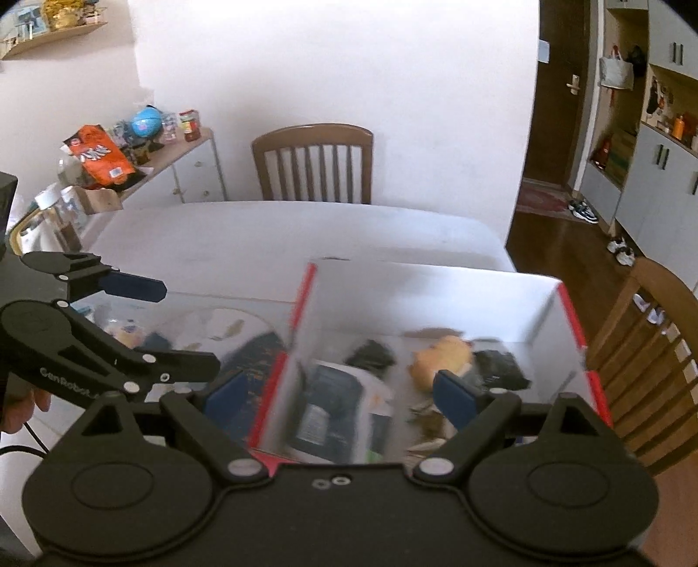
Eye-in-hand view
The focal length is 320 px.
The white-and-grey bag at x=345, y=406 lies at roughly 28.2 centimetres from the camera.
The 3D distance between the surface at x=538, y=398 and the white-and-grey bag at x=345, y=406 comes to 23.0 centimetres.
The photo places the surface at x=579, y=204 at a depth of 209.2 centimetres.
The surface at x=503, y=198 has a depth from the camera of 119.3 centimetres.
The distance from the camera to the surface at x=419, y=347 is 38.3 centimetres.
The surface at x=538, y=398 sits 31.5 centimetres from the camera.
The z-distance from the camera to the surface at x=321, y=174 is 123.0 centimetres.
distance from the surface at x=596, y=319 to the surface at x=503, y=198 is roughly 88.4 centimetres
